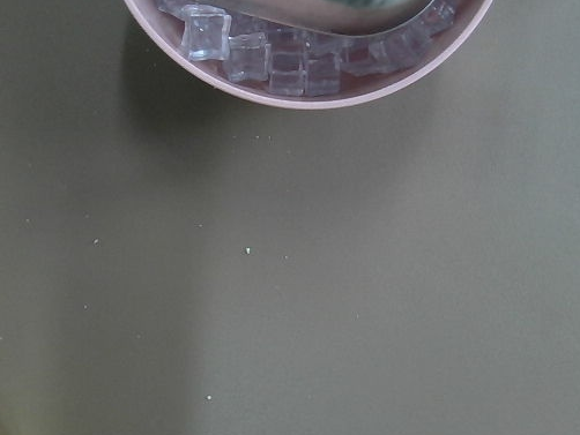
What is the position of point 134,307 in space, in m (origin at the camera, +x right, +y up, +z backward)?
(-0.102, -0.059, -0.351)

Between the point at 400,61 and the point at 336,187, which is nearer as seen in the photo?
the point at 400,61

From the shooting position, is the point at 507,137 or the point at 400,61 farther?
the point at 507,137

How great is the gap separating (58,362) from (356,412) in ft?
0.653

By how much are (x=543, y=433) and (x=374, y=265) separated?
0.162 m

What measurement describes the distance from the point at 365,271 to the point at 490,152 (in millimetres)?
115

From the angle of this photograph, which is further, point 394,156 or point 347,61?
point 394,156

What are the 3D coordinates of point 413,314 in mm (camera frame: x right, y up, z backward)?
(82, -65, -361)

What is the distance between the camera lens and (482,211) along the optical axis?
36.0 cm

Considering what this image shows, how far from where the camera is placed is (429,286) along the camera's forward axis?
36.0cm

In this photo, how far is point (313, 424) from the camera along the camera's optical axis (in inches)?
14.19

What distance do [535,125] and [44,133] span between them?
324 mm

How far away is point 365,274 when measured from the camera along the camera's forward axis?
35.8cm

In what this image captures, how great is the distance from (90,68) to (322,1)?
17.0cm

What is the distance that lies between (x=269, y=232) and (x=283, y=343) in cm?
7.4

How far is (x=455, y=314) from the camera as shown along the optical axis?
362mm

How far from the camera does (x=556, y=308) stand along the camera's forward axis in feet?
1.198

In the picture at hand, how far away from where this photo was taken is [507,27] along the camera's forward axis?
35.4 centimetres

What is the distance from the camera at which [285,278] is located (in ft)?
1.164

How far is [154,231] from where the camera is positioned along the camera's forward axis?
13.73 inches

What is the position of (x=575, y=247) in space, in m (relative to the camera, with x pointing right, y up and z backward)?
(0.192, -0.020, -0.364)
